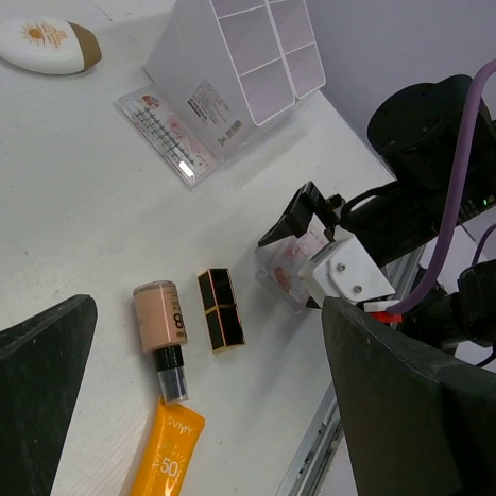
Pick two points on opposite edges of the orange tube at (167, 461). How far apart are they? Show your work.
True span ≈ 3.4 cm
Endpoints: (145, 454), (187, 468)
Span in the image = sqrt((187 - 145)^2 + (468 - 454)^2) = 44 px
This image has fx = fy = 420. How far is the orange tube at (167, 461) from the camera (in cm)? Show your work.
Distance from the camera = focal length * true span / span in the image = 420 * 3.4 / 44 = 32.5 cm
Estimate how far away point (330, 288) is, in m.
0.299
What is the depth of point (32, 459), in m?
0.104
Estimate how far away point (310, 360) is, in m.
0.442
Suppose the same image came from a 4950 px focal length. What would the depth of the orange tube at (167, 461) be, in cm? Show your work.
Distance from the camera = focal length * true span / span in the image = 4950 * 3.4 / 44 = 382.5 cm
